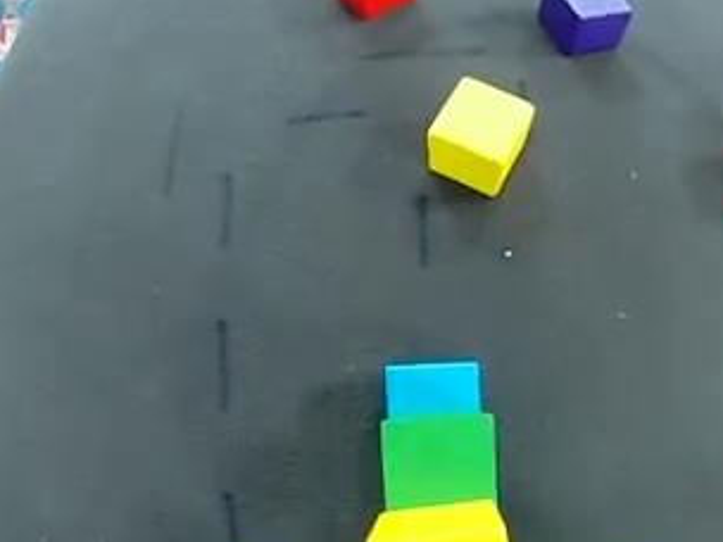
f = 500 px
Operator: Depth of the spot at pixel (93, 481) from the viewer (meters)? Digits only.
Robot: 0.195
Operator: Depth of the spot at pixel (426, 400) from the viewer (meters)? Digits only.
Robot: 0.153
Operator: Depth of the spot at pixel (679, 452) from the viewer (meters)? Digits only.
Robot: 0.161
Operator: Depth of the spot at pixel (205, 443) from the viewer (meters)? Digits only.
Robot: 0.191
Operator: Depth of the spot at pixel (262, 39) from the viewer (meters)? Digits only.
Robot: 0.240
